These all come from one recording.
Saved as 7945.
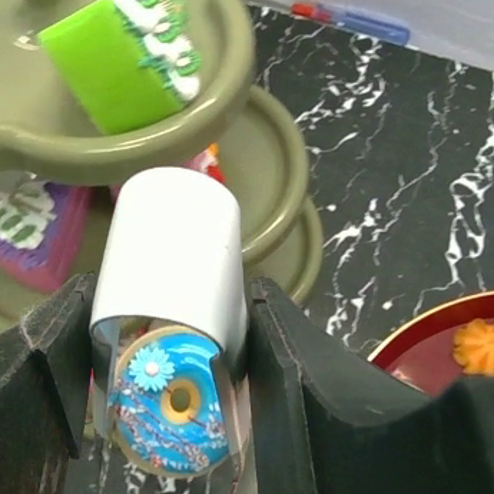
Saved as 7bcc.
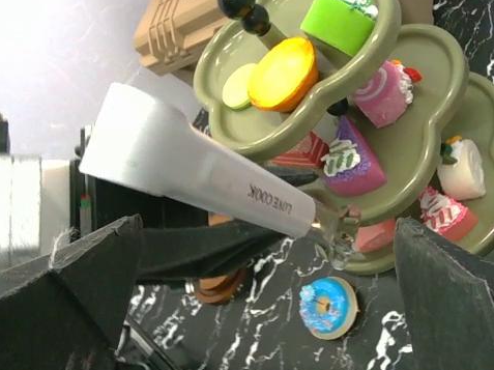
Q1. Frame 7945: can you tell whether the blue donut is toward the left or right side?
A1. left

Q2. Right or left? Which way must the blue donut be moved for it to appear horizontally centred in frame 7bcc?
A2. left

